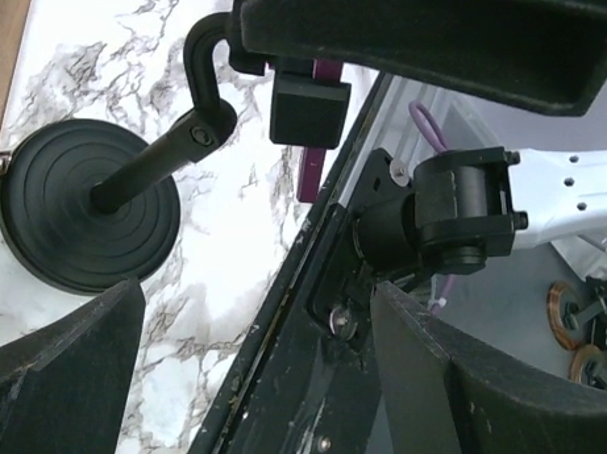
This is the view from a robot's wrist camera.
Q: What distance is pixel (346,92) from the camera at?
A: 14.8 cm
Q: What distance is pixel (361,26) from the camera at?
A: 11.7 cm
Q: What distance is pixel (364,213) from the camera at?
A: 47.1 cm
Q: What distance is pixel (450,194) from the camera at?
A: 37.7 cm
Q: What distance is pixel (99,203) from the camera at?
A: 30.4 cm
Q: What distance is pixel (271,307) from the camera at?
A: 40.2 cm
